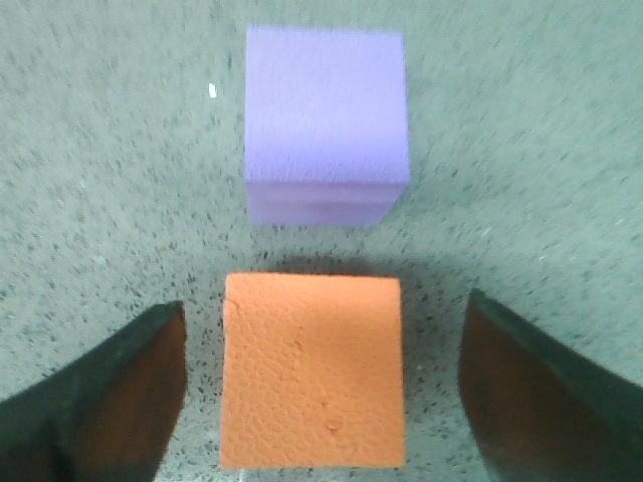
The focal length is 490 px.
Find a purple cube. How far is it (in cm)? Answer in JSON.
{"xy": [327, 128], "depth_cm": 18.2}
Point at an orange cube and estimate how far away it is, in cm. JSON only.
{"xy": [313, 397], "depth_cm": 15.8}
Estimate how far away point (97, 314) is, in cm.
21.5
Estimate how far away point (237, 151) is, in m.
0.241
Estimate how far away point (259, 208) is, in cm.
20.6
